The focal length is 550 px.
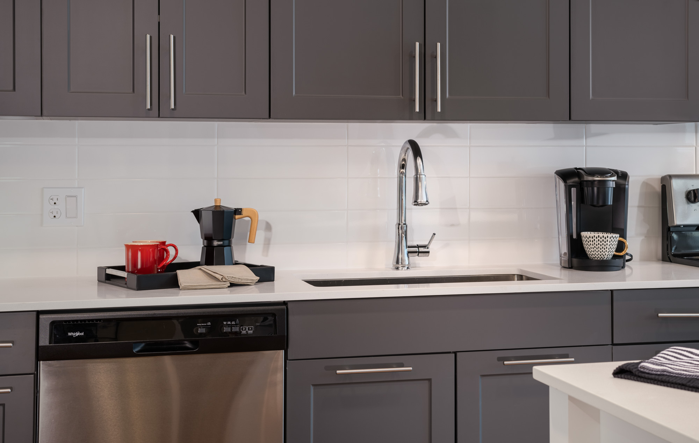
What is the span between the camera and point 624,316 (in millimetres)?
1714

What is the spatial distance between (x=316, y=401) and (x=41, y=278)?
1.12 meters

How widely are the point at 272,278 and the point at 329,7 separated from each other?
0.92 metres

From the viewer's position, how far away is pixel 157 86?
176 centimetres

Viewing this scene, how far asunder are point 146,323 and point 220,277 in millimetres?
252

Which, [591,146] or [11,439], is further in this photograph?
[591,146]

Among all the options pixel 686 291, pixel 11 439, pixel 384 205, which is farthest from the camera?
pixel 384 205

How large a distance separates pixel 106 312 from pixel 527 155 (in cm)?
168

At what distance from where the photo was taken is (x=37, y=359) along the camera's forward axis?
1444 mm

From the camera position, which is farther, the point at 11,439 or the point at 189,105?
the point at 189,105

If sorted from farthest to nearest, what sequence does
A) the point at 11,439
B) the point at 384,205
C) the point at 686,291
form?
the point at 384,205, the point at 686,291, the point at 11,439

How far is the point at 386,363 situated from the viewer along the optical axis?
5.27 feet

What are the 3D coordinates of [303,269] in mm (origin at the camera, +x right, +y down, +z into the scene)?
(-181, 187, 2135)

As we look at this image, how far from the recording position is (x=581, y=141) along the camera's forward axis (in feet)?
7.48

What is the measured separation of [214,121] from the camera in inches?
80.8

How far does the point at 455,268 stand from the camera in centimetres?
216

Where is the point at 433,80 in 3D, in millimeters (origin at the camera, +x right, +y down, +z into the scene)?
(290, -483, 1875)

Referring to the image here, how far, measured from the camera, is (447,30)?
188cm

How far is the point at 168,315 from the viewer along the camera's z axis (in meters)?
1.49

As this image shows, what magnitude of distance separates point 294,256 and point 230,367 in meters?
0.69

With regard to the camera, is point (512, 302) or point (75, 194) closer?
point (512, 302)

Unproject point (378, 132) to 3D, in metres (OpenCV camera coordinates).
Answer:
(0.12, -0.35, 2.16)

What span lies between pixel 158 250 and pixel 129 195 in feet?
1.14
